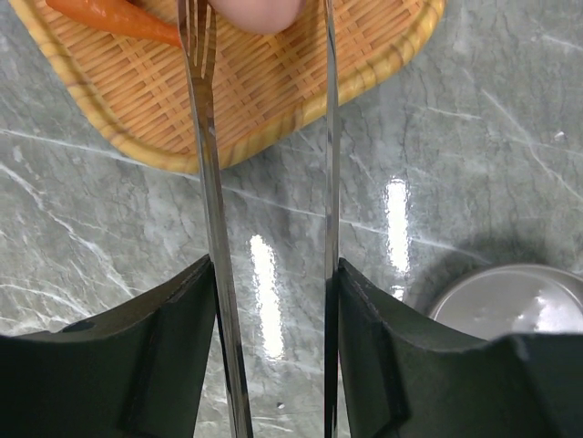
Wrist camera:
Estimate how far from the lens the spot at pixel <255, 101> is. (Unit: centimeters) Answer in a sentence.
The spot at pixel <255, 101> appears at a camera distance of 18.3 centimeters.
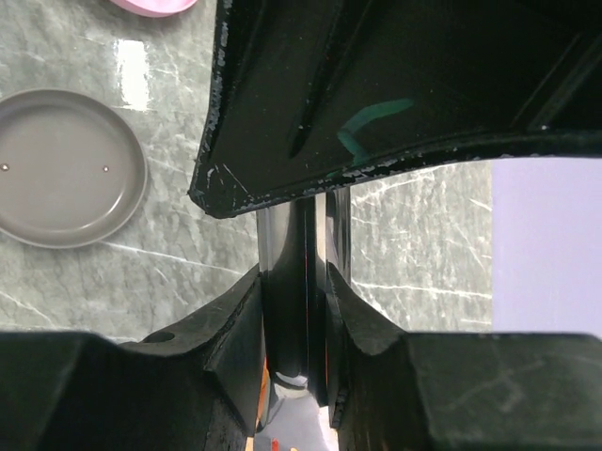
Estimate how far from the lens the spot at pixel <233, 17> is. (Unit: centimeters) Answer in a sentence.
The spot at pixel <233, 17> appears at a camera distance of 7.5 centimeters.
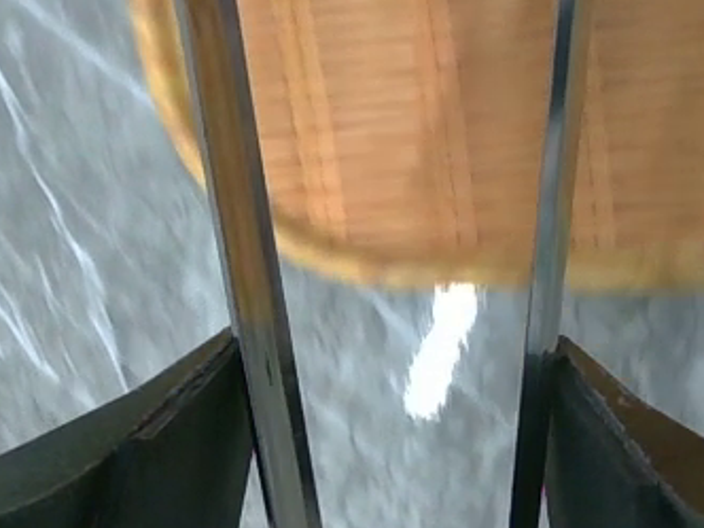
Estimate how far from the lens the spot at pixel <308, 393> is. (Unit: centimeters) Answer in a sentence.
The spot at pixel <308, 393> appears at a camera distance of 25.2 centimeters.
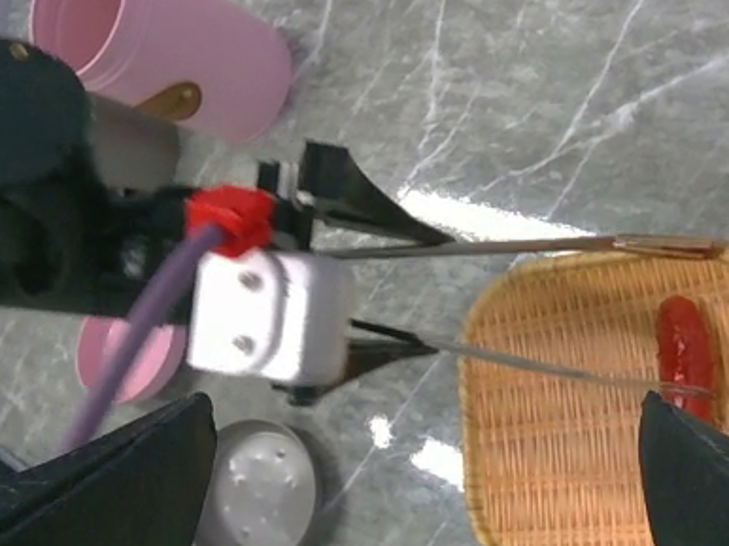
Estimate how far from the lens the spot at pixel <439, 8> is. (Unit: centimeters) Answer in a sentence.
The spot at pixel <439, 8> appears at a camera distance of 54.6 centimeters.
